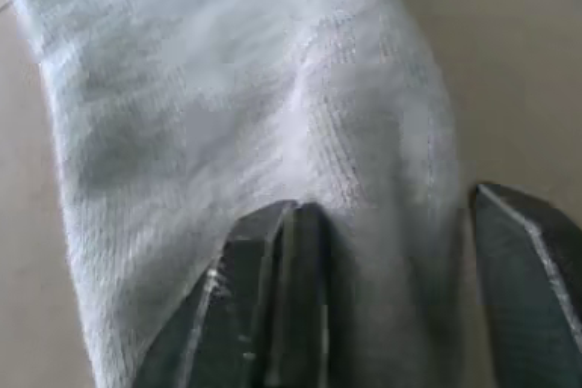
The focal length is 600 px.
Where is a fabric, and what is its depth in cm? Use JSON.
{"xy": [235, 62], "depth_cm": 13.3}
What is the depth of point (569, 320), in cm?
6.3
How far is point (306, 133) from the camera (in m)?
0.11
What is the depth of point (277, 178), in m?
0.11
